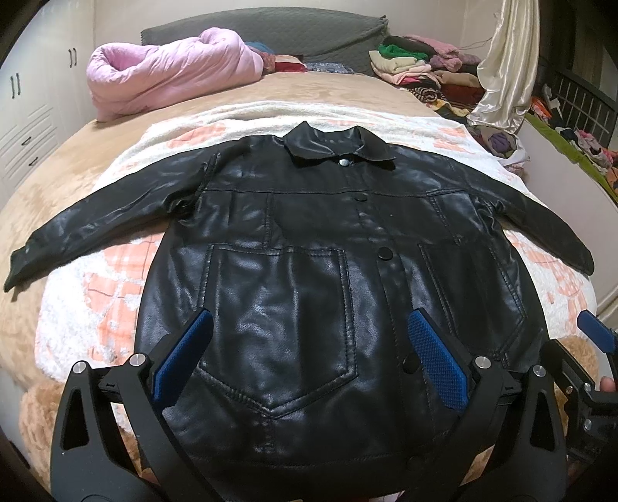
Input: Please compute the straight-line distance between the glossy black faux-leather jacket seen at (309, 270) and pixel (451, 374).
Output: 14.7 cm
Input: Distance of the glossy black faux-leather jacket seen at (309, 270) from the lens?
Output: 19.7 cm
Input: At what distance from the camera does pixel (356, 363) appear?
Output: 14.4 cm
